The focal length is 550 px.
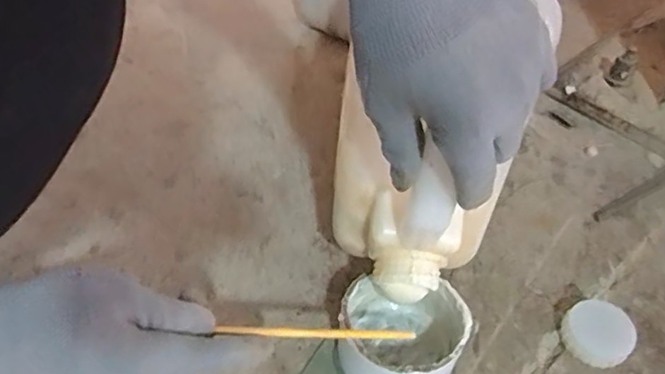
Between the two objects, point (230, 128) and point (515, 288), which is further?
point (230, 128)

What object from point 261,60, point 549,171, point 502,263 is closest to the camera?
point 502,263

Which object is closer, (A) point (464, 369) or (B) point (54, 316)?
(B) point (54, 316)

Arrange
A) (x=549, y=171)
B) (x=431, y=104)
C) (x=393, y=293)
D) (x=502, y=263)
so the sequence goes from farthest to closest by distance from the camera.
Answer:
(x=549, y=171)
(x=502, y=263)
(x=393, y=293)
(x=431, y=104)

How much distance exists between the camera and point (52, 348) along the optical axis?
249 millimetres

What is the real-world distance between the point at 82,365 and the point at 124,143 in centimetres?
33.0

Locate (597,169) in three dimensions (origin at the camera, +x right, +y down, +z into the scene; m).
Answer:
(0.259, -0.017, 0.549)

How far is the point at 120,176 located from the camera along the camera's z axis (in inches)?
20.11

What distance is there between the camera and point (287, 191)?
50.7 cm

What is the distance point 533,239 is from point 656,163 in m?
0.18

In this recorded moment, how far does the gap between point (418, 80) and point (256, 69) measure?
1.395 feet

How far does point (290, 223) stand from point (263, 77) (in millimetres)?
217

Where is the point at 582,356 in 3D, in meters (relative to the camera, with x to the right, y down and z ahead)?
(0.184, 0.125, 0.407)

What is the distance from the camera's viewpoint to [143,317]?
0.901 ft

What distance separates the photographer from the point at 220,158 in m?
0.53

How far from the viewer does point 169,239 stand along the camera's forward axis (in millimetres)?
455

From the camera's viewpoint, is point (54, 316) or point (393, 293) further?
point (393, 293)

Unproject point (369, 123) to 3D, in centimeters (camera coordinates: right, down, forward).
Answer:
(2.2, -3.8, 33.2)

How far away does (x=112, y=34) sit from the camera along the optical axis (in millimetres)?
216

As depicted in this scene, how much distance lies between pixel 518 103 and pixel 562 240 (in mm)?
282

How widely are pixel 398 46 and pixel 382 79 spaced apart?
0.056 feet

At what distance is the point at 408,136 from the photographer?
272 millimetres

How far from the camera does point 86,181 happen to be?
0.51m
